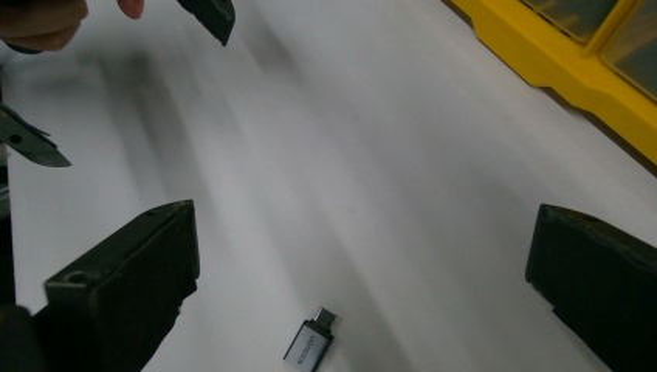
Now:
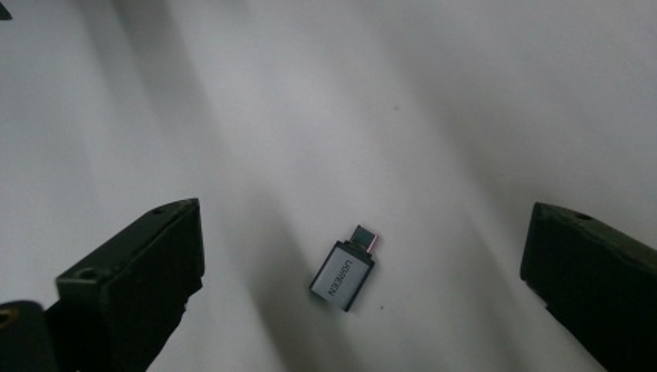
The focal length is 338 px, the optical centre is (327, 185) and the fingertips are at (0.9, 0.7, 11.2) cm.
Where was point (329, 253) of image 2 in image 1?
[298, 330]
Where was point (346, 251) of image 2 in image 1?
[311, 329]
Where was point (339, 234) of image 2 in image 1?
[306, 314]
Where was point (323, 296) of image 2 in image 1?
[293, 365]
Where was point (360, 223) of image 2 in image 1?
[324, 306]
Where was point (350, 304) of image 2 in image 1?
[315, 370]
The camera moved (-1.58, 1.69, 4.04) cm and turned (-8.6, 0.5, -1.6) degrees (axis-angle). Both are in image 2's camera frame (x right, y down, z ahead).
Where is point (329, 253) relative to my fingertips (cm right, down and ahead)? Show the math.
Same point in image 1: (298, 330)
Lens distortion: small
Without the rotation = (298, 330) rotated by (8.6, -0.5, 1.6) degrees = (293, 272)
Disparity in x = 293 - 329 = -36 px
Pixels from centre = 293 - 327 = -34 px
Depth = (focal length × move right - pixels from centre × move ahead) / disparity = (338 × (-1.58) - (-34) × 4.04) / (-36) = (-534.04 - (-137.36)) / (-36) = -396.68 / (-36) = 11.0 cm
Right of the camera = (x - centre x) × depth / focal length = (329 - 327) × 11.0 / 338 = 0.1 cm
Down from the camera = (y - centre y) × depth / focal length = (253 - 185) × 11.0 / 338 = 2.2 cm
Offset = (right, down, depth) - fingertips = (0.1, 2.2, 11.0) - (0.9, 0.7, 11.2) = (-0.8, 1.5, -0.2) cm
Would closing now pinch that exact spot? maybe
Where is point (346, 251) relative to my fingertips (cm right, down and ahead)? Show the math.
Same point in image 1: (311, 329)
Lens distortion: small
Without the rotation = (311, 329) rotated by (8.6, -0.5, 1.6) degrees = (306, 272)
Disparity in x = 306 - 346 = -40 px
Pixels from centre = 306 - 327 = -21 px
Depth = (focal length × move right - pixels from centre × move ahead) / disparity = (338 × (-1.58) - (-21) × 4.04) / (-40) = (-534.04 - (-84.84)) / (-40) = -449.2 / (-40) = 11.2 cm
Right of the camera = (x - centre x) × depth / focal length = (346 - 327) × 11.2 / 338 = 0.6 cm
Down from the camera = (y - centre y) × depth / focal length = (251 - 185) × 11.2 / 338 = 2.2 cm
Offset = (right, down, depth) - fingertips = (0.6, 2.2, 11.2) - (0.9, 0.7, 11.2) = (-0.3, 1.5, 0.0) cm
Would closing now pinch that exact spot? maybe
